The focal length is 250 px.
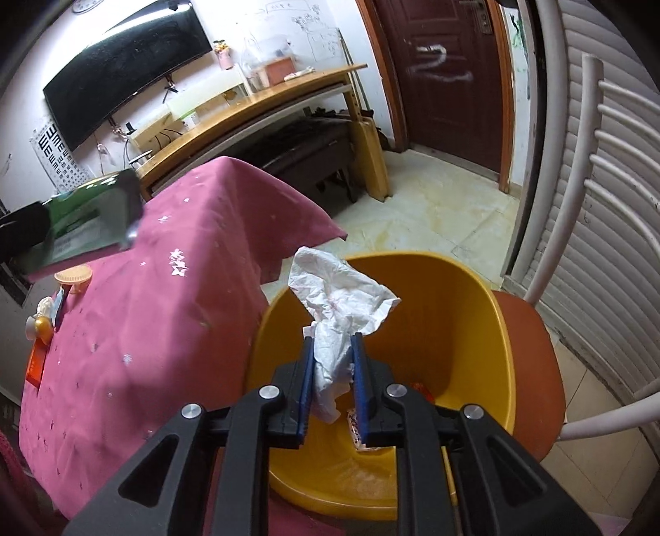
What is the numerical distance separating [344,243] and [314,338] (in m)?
1.117

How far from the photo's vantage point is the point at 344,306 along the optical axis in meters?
0.126

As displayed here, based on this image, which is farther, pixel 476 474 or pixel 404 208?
pixel 404 208

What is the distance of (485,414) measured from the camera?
0.060 m

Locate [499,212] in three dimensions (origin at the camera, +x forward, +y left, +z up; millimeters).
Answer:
(1046, -856, 348)

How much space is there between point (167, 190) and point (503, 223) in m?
1.291

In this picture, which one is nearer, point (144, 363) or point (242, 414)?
point (242, 414)

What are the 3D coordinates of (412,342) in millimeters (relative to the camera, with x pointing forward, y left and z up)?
(330, -112, -85)

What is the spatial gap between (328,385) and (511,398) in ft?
0.429

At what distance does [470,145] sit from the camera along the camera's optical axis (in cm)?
118.2

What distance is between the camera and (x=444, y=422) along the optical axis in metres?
0.065

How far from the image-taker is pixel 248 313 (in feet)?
0.686

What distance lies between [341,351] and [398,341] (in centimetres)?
25.6

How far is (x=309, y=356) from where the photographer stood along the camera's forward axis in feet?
0.332

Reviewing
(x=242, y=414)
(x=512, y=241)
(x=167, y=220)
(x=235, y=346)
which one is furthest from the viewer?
(x=512, y=241)

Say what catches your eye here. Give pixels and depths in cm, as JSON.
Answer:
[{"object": "crumpled tissue", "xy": [338, 297], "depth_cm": 13.2}, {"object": "yellow bin", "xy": [495, 330], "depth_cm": 16.7}]

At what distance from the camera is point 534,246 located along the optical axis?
56.7cm

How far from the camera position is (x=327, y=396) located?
0.101m
